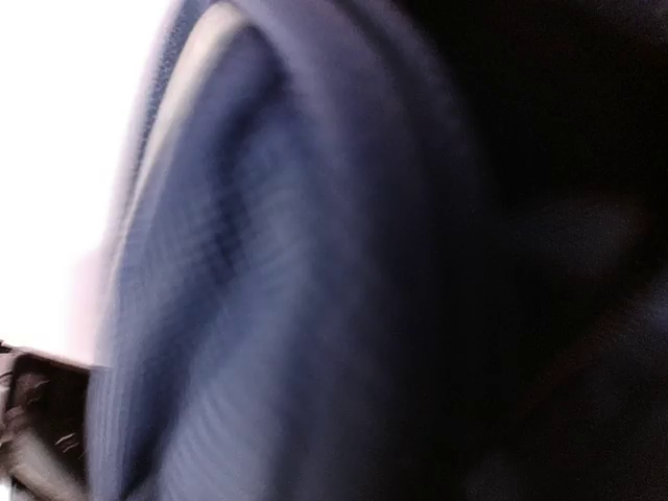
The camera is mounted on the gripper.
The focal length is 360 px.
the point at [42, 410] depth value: 10 cm
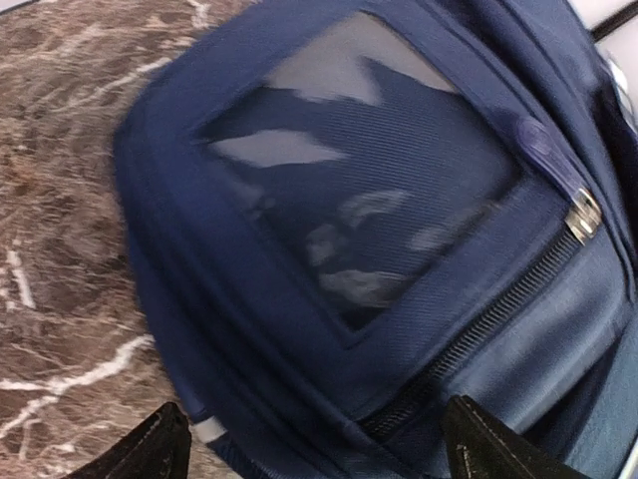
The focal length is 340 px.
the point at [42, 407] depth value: 15 cm
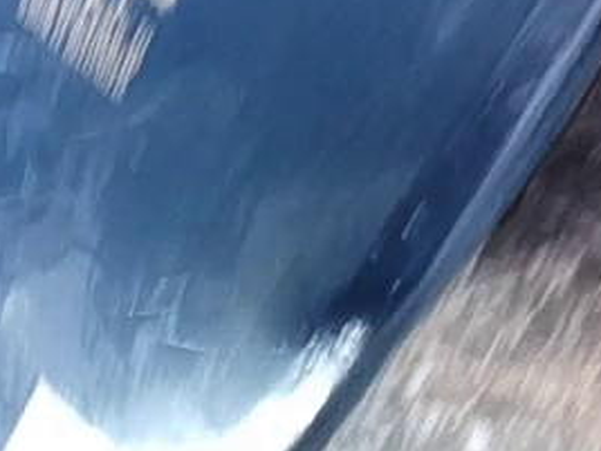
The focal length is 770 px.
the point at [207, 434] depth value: 13 cm
